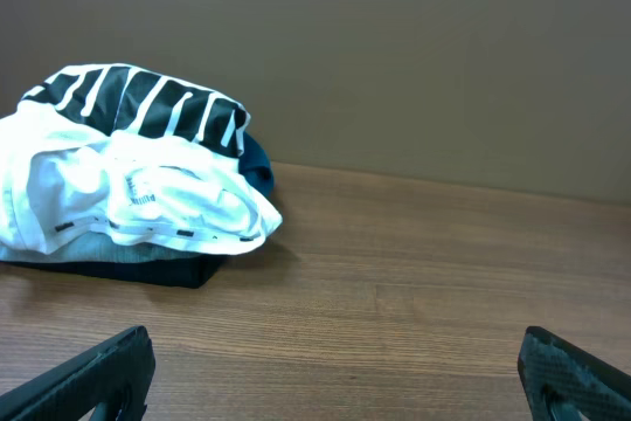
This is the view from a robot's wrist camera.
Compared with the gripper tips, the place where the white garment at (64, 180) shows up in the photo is higher.
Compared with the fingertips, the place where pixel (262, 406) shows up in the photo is lower.
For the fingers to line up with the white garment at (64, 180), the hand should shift 21 centimeters left.
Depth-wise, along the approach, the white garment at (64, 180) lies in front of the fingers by 19 centimeters.
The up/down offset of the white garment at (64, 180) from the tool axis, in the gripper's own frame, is 3 centimeters down.
